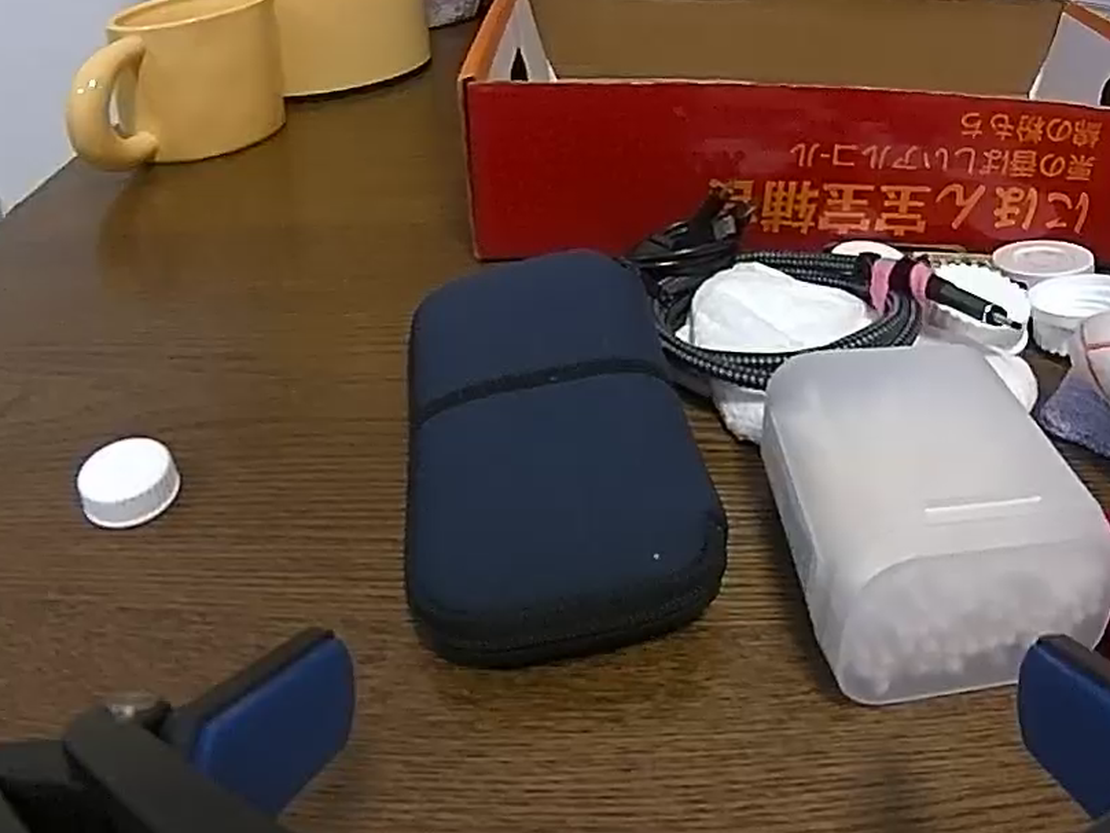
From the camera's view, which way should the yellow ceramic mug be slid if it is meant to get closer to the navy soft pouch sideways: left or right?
Right
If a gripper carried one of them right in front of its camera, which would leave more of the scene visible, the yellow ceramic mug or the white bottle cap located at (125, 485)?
The white bottle cap
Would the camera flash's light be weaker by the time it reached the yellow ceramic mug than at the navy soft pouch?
Yes
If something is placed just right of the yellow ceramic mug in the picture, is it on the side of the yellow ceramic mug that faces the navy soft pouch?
Yes
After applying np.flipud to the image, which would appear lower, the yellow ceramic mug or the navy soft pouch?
The yellow ceramic mug
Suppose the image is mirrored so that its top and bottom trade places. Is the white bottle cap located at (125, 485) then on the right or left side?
Left
